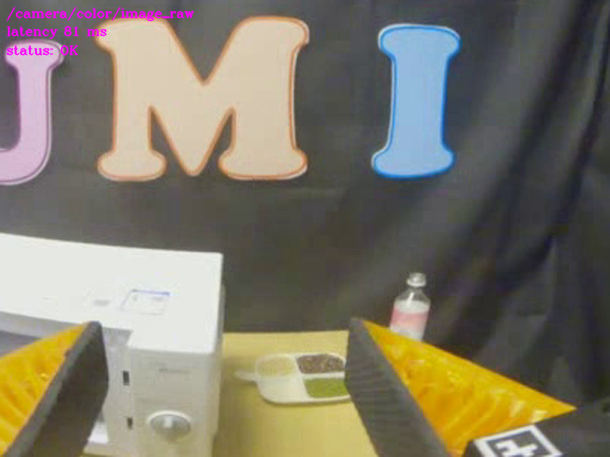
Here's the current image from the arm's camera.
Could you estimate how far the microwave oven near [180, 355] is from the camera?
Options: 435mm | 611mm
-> 435mm
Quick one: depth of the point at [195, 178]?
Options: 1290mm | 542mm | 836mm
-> 836mm
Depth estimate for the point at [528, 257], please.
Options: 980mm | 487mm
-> 980mm
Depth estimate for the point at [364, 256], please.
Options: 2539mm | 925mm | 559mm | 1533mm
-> 925mm
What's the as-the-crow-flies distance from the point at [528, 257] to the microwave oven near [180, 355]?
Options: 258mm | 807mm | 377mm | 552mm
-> 807mm
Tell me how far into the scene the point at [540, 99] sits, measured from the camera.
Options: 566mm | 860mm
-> 860mm
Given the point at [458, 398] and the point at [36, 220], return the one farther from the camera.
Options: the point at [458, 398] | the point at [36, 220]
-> the point at [36, 220]
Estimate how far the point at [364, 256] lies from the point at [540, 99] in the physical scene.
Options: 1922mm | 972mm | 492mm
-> 492mm
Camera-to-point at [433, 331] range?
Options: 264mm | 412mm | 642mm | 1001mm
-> 1001mm
